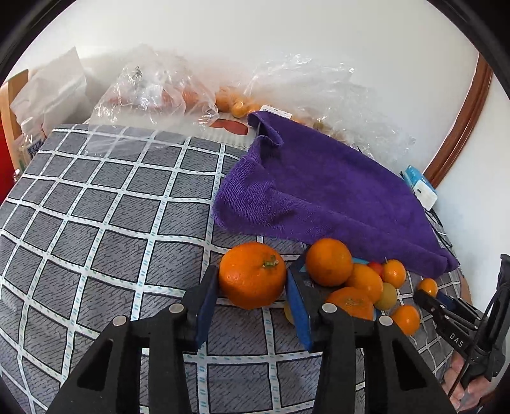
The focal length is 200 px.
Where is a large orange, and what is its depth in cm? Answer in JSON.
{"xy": [252, 269], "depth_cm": 10.2}
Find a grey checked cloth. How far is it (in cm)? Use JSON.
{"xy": [110, 233], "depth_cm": 11.6}
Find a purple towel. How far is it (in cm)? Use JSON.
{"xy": [300, 186], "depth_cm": 21.8}
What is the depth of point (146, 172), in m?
0.164
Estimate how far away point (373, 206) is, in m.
0.251
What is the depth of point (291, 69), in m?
0.288
